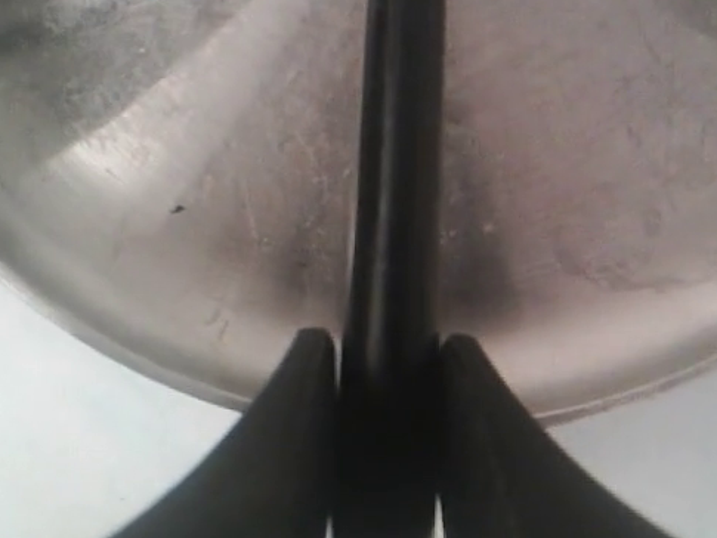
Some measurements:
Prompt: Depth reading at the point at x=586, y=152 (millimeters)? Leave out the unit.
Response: 159

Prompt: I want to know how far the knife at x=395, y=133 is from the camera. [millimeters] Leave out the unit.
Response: 121

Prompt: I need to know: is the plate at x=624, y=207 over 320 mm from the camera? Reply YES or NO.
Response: NO

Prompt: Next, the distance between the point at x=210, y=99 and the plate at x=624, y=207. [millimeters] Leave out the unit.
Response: 94

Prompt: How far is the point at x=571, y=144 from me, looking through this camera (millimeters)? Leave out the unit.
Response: 159

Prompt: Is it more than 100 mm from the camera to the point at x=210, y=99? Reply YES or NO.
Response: YES

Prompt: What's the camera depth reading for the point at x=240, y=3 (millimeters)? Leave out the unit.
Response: 155

